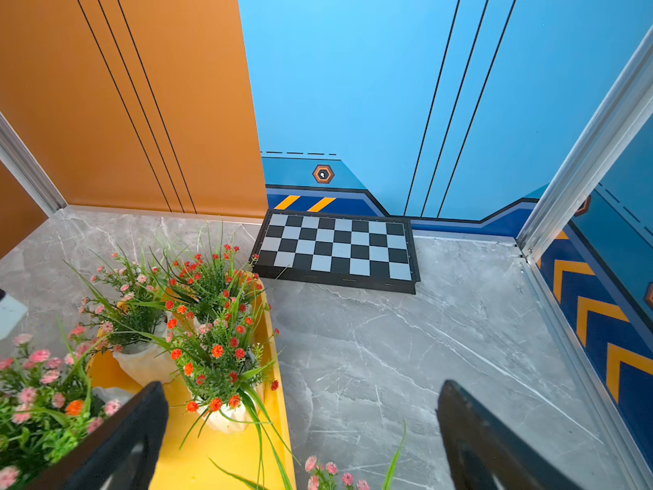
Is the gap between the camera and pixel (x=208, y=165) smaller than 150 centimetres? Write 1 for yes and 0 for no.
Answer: 1
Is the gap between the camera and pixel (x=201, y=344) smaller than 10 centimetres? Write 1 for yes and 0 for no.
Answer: 0
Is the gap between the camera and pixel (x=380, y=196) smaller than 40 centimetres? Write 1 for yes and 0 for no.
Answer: 0
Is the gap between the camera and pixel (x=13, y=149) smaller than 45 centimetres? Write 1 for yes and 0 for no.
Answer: 0
